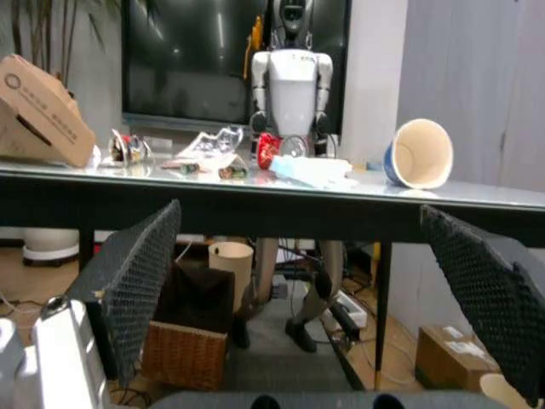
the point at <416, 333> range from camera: 168.3 cm
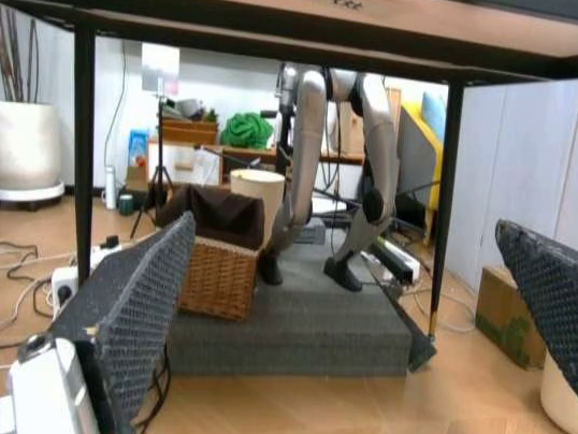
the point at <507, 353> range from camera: 125.6 cm
